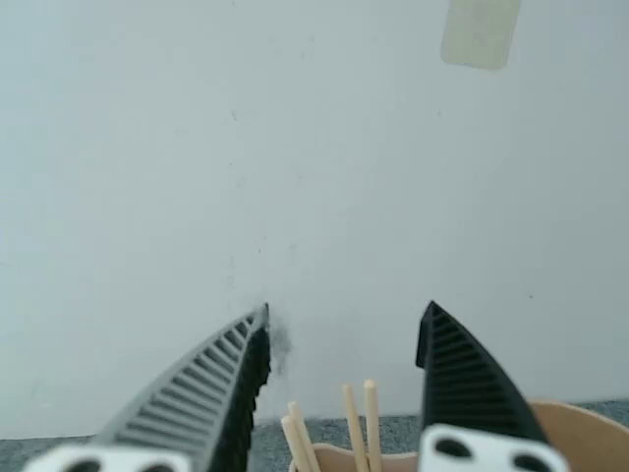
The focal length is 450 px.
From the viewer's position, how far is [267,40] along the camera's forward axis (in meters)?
0.298

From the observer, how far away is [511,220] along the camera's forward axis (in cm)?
37.0

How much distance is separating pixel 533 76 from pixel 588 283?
20.1 cm

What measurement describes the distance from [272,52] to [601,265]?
33.1cm

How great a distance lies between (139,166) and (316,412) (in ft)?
0.888

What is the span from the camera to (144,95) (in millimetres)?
308

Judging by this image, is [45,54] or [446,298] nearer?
[45,54]

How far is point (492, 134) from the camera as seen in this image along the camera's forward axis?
0.333m

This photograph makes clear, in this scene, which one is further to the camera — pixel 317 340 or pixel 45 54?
pixel 317 340

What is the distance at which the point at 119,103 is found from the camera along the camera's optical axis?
30.9cm

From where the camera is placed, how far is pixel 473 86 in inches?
12.54

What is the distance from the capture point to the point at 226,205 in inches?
13.50

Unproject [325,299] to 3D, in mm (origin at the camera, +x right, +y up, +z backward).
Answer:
(17, -57, -384)

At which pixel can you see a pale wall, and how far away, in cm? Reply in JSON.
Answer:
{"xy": [314, 147], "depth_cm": 34.1}

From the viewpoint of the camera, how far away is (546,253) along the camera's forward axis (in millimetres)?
384

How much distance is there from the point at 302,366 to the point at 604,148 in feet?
0.988

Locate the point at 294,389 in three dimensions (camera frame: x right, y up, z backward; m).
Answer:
(-0.011, -0.144, -0.413)
